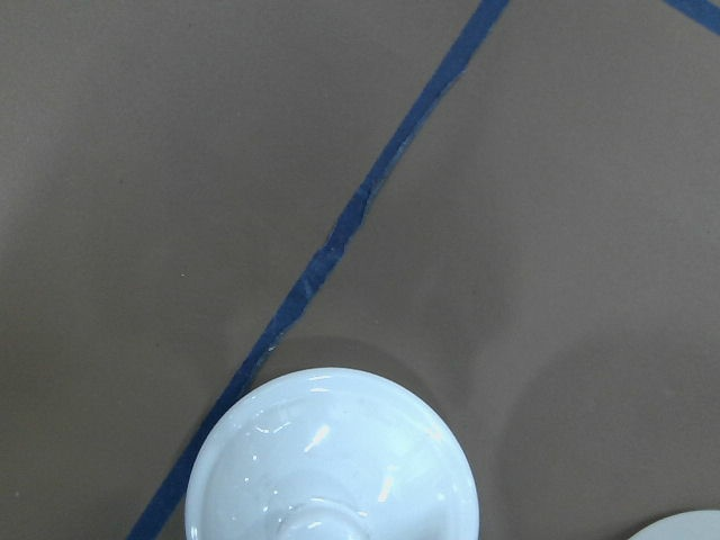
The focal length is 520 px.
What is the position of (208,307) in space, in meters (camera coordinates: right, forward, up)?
(-0.059, 0.203, -0.014)

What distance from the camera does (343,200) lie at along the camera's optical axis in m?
0.20

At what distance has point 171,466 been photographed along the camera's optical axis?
20.2 cm

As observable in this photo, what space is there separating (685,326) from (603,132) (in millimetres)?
84

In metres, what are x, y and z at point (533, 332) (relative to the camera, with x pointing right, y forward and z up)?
(0.068, 0.205, -0.024)

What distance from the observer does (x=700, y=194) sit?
0.21 metres

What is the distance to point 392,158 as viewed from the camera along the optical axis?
8.07 inches

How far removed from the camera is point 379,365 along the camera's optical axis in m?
0.20

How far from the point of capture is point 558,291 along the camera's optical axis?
0.20m

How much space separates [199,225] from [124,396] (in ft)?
0.24

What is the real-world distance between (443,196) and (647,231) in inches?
3.22

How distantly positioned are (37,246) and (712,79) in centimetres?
27.3

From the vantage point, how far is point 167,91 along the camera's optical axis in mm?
204

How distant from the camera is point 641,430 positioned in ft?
0.68

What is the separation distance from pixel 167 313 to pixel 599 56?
19.8 cm

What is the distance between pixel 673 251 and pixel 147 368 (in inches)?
8.31

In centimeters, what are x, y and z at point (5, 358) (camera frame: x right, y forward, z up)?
(-13.7, 20.1, -3.3)

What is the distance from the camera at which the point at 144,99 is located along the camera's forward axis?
204 millimetres
